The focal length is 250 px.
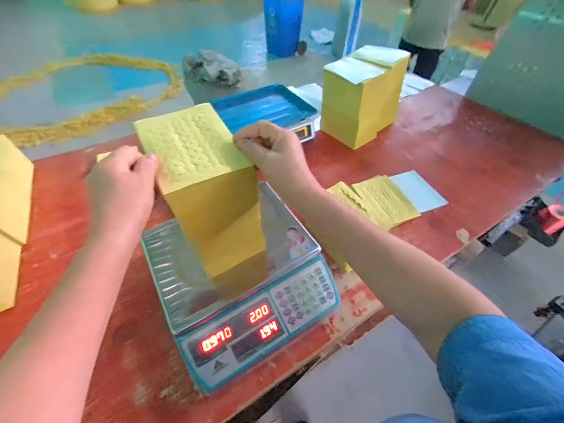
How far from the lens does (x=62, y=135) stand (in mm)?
2139

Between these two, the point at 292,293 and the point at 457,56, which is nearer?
the point at 292,293

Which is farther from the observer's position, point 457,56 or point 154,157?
point 457,56

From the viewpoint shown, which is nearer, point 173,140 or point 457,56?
point 173,140

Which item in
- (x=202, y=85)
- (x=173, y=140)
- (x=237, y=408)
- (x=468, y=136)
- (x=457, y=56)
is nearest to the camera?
(x=173, y=140)

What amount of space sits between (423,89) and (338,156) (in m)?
0.571

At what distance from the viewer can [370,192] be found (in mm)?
707

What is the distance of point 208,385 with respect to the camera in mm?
404

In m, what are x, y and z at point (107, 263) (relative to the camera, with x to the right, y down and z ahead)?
(-0.163, 0.049, 0.236)

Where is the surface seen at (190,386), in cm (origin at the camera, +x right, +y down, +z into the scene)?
(-15.9, 30.6, 44.1)

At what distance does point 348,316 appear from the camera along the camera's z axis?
1.687ft

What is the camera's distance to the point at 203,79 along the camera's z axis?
1.636m

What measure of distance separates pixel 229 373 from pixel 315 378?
1045 mm

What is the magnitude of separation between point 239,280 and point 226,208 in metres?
0.316

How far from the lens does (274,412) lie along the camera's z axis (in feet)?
3.671

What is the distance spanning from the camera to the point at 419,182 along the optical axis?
739mm

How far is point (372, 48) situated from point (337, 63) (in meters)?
0.189

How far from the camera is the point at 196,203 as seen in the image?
0.329 metres

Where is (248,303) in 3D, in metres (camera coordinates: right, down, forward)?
(-0.061, 0.167, 0.459)

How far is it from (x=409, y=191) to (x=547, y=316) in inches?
47.78

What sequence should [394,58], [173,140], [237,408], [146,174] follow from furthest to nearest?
[394,58] → [237,408] → [173,140] → [146,174]

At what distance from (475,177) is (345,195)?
0.559m

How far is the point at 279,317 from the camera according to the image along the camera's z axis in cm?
46.2
